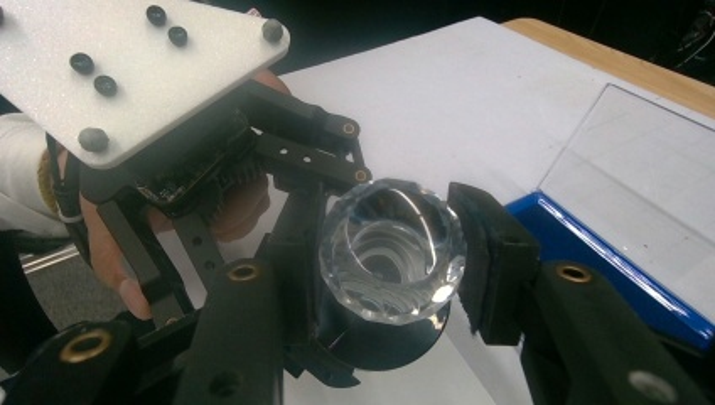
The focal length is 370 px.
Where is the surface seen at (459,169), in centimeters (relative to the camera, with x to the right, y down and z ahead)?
(8.9, -2.8, 31.7)

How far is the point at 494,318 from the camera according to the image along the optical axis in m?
0.079

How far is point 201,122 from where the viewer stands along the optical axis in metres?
0.141

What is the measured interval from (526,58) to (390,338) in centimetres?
45.3

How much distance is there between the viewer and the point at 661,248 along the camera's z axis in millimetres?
247

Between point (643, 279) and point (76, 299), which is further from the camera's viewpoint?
point (76, 299)

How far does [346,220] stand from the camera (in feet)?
0.295

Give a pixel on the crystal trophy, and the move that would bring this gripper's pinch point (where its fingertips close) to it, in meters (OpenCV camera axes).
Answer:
(392,248), offset (0.000, 0.005, -0.023)

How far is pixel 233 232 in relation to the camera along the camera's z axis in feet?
0.604

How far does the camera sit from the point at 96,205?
0.129 metres

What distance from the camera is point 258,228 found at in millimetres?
284

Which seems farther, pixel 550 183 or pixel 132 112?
pixel 550 183

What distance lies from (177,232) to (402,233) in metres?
0.088

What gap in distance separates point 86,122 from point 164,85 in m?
0.021

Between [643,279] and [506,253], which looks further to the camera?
[643,279]

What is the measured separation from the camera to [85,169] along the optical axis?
0.131 meters

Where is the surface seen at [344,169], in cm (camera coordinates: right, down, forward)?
(-0.5, -1.4, 15.5)

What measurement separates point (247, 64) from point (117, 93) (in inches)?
1.32
